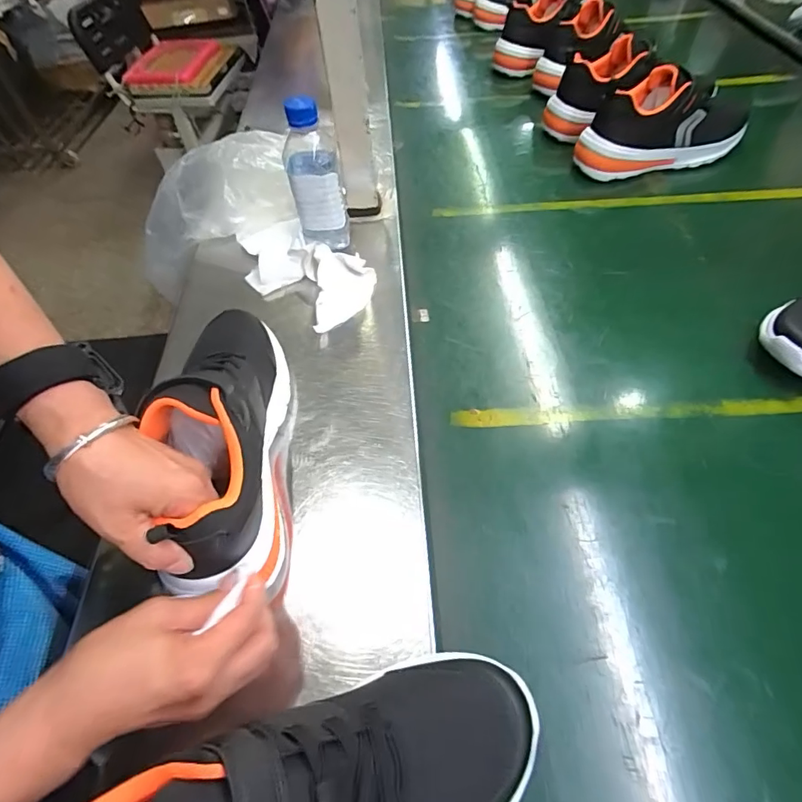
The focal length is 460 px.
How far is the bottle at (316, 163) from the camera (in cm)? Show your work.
Edge pixels: (302, 95), (332, 250)
Physical size parallel to the image plane ≈ 18.1 cm
Size in pixels = √((332 - 302)² + (250 - 95)²) = 158 px
Depth = focal length × physical size / size in pixels = 460 × 18.1 / 158 = 52.7 cm
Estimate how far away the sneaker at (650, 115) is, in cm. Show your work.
Edge pixels: (574, 146), (748, 116)
Physical size parallel to the image plane ≈ 25.4 cm
Size in pixels = √((748 - 574)² + (146 - 116)²) = 177 px
Depth = focal length × physical size / size in pixels = 460 × 25.4 / 177 = 66.0 cm
